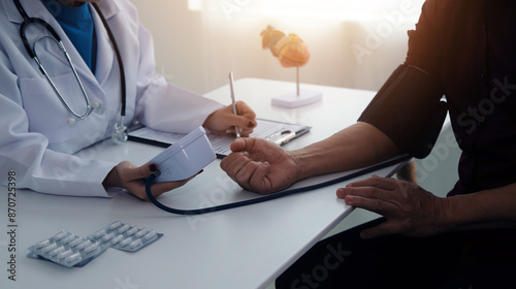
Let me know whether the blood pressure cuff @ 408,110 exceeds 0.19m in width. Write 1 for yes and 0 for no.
0
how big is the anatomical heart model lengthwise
0.17m
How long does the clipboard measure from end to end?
0.32m
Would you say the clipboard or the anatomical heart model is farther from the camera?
The anatomical heart model
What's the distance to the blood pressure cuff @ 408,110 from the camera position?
1.31m
